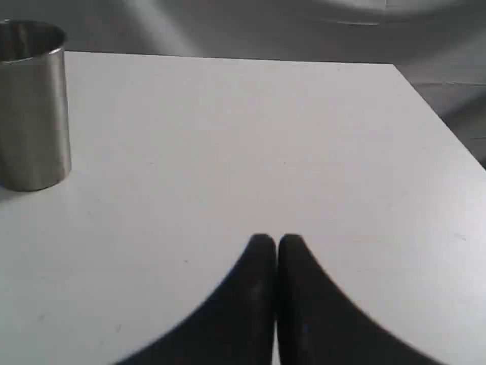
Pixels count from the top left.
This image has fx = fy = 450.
What about the cup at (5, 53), within 7 inches of the jaw tips? True or false? -> False
